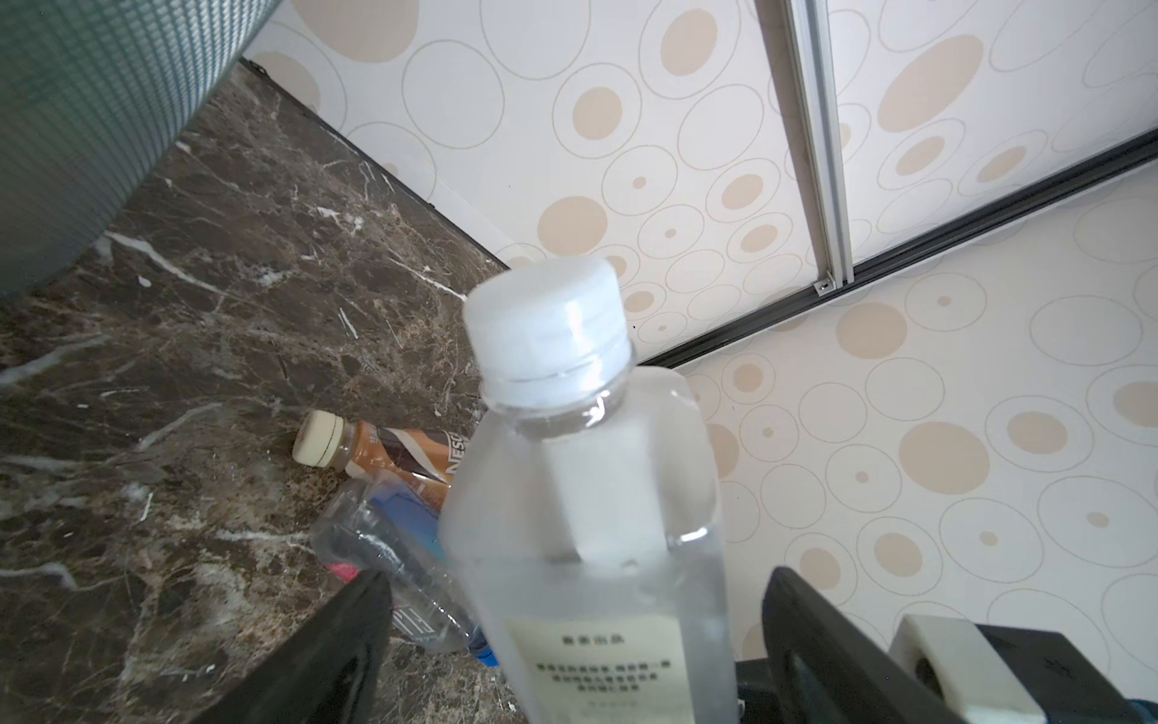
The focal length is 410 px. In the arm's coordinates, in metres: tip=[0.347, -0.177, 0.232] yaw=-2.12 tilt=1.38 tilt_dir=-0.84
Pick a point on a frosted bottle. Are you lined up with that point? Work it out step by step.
Frosted bottle: at (581, 413)
Where the gripper would land if it went straight down: (170, 686)
Offset right in the picture ≈ -0.036 m, after correcting for the viewing angle (in raw pixels, the point is right of the landing spot)
Offset up in the picture ≈ 0.015 m
Picture right, in the arm's axes = (cos(yaw), sin(yaw)) = (cos(-2.12), sin(-2.12)) = (-0.522, -0.853)
Picture up, in the arm's axes = (-sin(yaw), cos(yaw)) = (0.853, -0.522)
Move = offset right × picture right + offset up × picture up = -0.036 × (-0.522, -0.853) + 0.015 × (0.853, -0.522) = (0.032, 0.023) m
Target = tip + move = (0.347, -0.177) + (0.032, 0.023) = (0.379, -0.154) m
Length of the move = √(0.032² + 0.023²) = 0.039 m
Lined up (within 0.02 m)? 0.039 ≥ 0.02, so no
